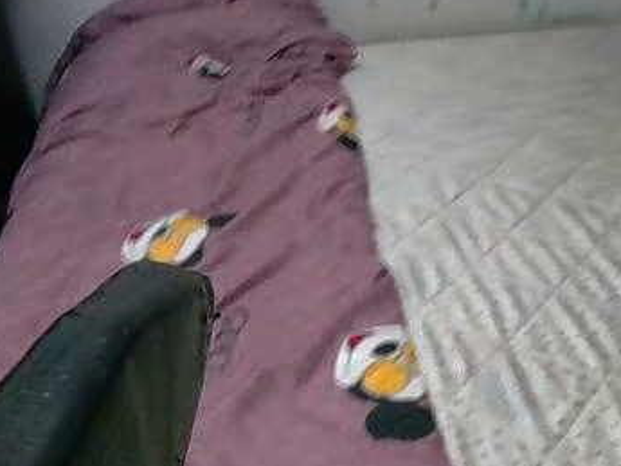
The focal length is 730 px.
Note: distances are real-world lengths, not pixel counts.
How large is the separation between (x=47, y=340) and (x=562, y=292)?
0.687 meters

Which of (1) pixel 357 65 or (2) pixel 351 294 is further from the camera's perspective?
(1) pixel 357 65

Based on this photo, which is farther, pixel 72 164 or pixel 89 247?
pixel 72 164

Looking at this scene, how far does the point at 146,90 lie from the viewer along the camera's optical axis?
1128 mm

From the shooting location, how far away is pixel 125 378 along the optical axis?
0.073 meters

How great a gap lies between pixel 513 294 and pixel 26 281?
502 millimetres

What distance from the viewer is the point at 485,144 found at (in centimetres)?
99.6

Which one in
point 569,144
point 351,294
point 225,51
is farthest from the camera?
point 225,51

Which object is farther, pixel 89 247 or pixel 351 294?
pixel 89 247

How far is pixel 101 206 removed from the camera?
909mm

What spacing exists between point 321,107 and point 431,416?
1.988 feet

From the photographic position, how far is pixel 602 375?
1.977 feet

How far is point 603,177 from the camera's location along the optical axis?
88.9cm

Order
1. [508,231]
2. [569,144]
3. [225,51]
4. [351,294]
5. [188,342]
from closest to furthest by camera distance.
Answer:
1. [188,342]
2. [351,294]
3. [508,231]
4. [569,144]
5. [225,51]

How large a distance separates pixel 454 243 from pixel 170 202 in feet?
1.114

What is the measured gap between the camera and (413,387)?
0.597 metres

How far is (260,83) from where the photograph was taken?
1140 millimetres

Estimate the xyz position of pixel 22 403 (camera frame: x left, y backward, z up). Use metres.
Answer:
(0.024, -0.066, -0.015)

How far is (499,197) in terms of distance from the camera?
872mm

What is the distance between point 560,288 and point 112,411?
0.694 meters

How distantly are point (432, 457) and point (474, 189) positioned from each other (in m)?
0.441

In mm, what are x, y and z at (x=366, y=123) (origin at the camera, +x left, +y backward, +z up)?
(-86, -1098, 164)

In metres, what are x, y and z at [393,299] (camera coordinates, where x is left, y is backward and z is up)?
(-0.081, -0.701, -0.064)
